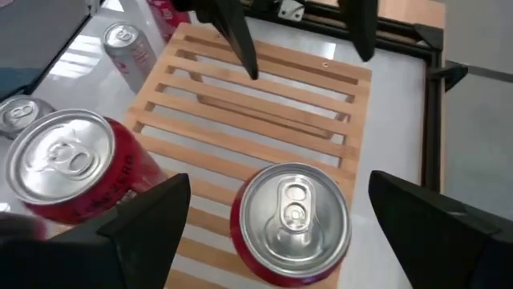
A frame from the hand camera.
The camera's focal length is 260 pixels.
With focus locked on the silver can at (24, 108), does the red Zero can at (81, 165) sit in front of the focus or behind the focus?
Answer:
in front of the focus
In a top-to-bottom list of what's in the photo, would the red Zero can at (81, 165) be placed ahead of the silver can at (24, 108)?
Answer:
no
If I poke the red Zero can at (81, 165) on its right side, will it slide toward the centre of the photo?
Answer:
no
